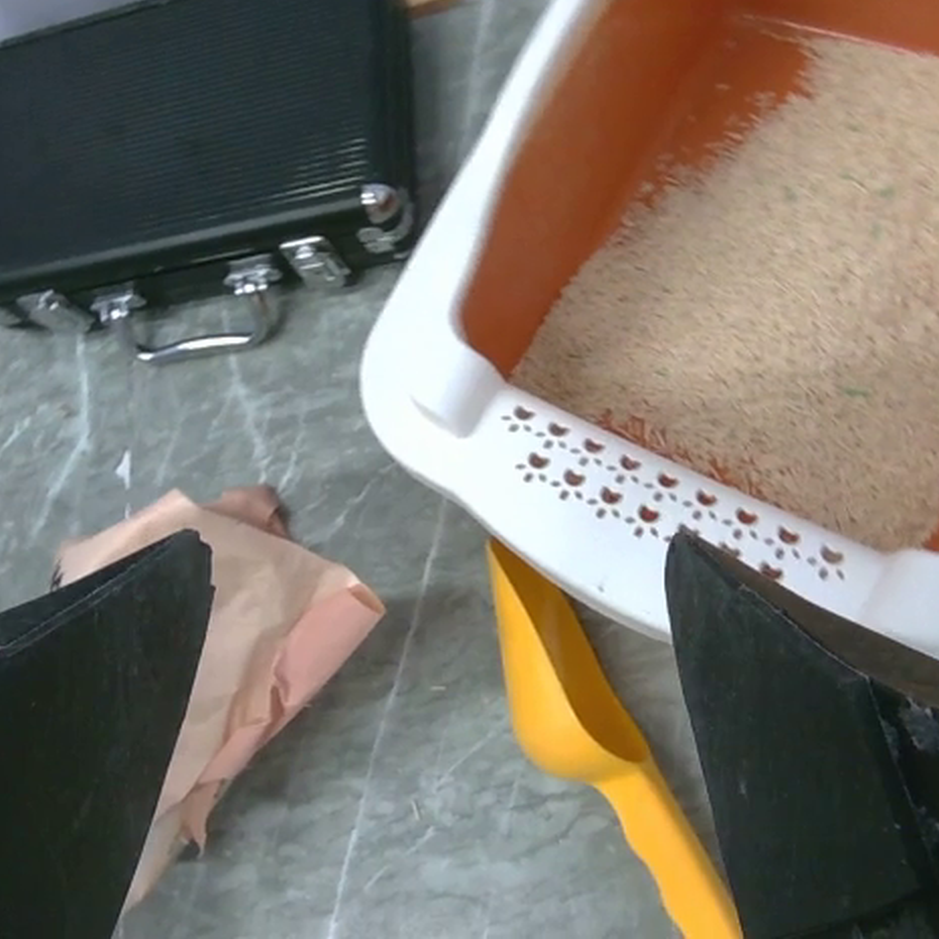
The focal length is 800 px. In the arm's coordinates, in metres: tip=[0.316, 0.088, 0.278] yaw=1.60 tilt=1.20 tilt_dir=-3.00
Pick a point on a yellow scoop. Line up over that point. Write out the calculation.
Yellow scoop: at (576, 732)
Going straight down, the gripper lands at: (605, 648)
Gap right in the image ≈ -0.007 m
Gap up in the image ≈ -0.038 m
Image right, in the arm's axes = (cos(yaw), sin(yaw)) = (cos(1.60), sin(1.60)) = (-0.029, 1.000)
Image up, in the arm's axes = (-sin(yaw), cos(yaw)) = (-1.000, -0.029)
Move = gap right · image right + gap up · image up = -0.007 · (-0.029, 1.000) + (-0.038) · (-1.000, -0.029) = (0.038, -0.006) m
Target = tip + move = (0.316, 0.088) + (0.038, -0.006) = (0.354, 0.082) m
Distance to move = √(0.038² + (-0.006)²) = 0.038 m
Lined up before moving (within 0.02 m)? 0.038 ≥ 0.02, so no
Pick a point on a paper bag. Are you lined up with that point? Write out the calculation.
Paper bag: at (293, 610)
Going straight down, the gripper lands at: (605, 648)
Gap right in the image ≈ -0.105 m
Gap up in the image ≈ 0.007 m
Image right, in the arm's axes = (cos(yaw), sin(yaw)) = (cos(1.60), sin(1.60)) = (-0.029, 1.000)
Image up, in the arm's axes = (-sin(yaw), cos(yaw)) = (-1.000, -0.029)
Move = gap right · image right + gap up · image up = -0.105 · (-0.029, 1.000) + 0.007 · (-1.000, -0.029) = (-0.004, -0.105) m
Target = tip + move = (0.316, 0.088) + (-0.004, -0.105) = (0.312, -0.017) m
Distance to move = √((-0.004)² + (-0.105)²) = 0.105 m
Lined up (within 0.02 m)? 0.105 ≥ 0.02, so no
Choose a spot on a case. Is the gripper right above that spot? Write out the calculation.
Case: at (198, 142)
Going straight down, the gripper lands at: (605, 648)
Gap right in the image ≈ -0.219 m
Gap up in the image ≈ 0.296 m
Image right, in the arm's axes = (cos(yaw), sin(yaw)) = (cos(1.60), sin(1.60)) = (-0.029, 1.000)
Image up, in the arm's axes = (-sin(yaw), cos(yaw)) = (-1.000, -0.029)
Move = gap right · image right + gap up · image up = -0.219 · (-0.029, 1.000) + 0.296 · (-1.000, -0.029) = (-0.290, -0.228) m
Target = tip + move = (0.316, 0.088) + (-0.290, -0.228) = (0.026, -0.140) m
Distance to move = √((-0.290)² + (-0.228)²) = 0.369 m
Lined up (within 0.02 m)? 0.369 ≥ 0.02, so no
